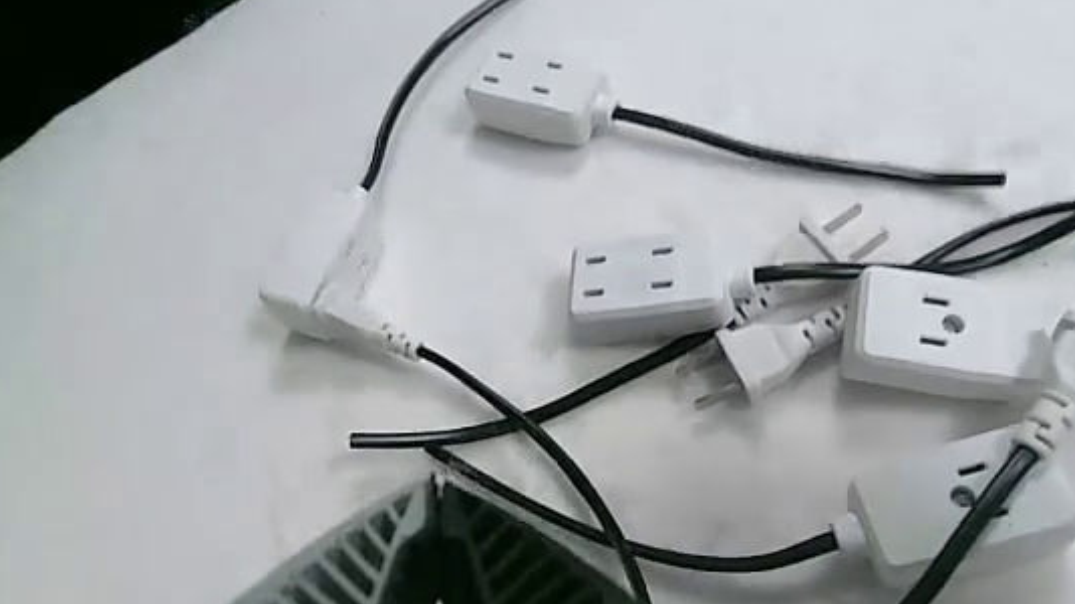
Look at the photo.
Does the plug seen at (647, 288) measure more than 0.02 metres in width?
Yes

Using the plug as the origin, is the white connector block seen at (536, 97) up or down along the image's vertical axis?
Up

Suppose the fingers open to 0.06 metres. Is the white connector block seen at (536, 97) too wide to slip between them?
No

